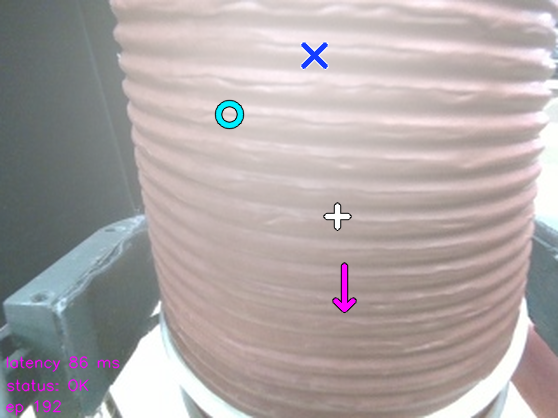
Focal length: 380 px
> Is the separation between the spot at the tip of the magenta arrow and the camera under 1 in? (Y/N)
N.
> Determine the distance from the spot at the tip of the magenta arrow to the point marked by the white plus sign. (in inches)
Going straight from the spot at the tip of the magenta arrow to the point marked by the white plus sign covers 0.5 in.
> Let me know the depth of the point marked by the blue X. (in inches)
The point marked by the blue X sits 1.6 in from the camera.
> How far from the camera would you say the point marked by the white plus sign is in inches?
The distance between the camera and the point marked by the white plus sign comes out to 1.8 in.
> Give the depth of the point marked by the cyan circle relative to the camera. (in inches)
The distance between the camera and the point marked by the cyan circle comes out to 1.7 in.
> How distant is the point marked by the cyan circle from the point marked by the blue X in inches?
Taking depth into account, the point marked by the blue X and the point marked by the cyan circle are 0.5 in apart.
